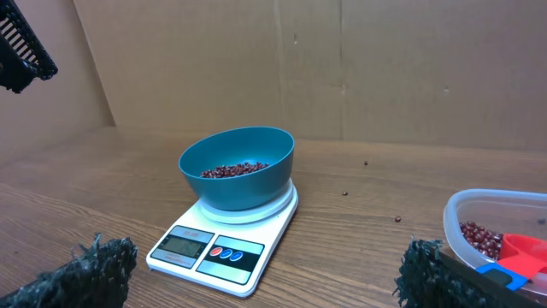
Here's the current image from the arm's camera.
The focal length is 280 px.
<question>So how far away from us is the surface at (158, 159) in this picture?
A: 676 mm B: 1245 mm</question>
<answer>A</answer>
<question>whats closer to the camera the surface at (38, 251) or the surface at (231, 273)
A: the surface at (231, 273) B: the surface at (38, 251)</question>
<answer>A</answer>
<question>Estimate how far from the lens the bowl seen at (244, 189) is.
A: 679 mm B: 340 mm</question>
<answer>B</answer>
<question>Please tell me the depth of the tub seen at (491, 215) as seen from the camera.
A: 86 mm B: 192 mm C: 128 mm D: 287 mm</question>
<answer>D</answer>
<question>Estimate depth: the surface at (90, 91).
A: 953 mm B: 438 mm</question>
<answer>A</answer>
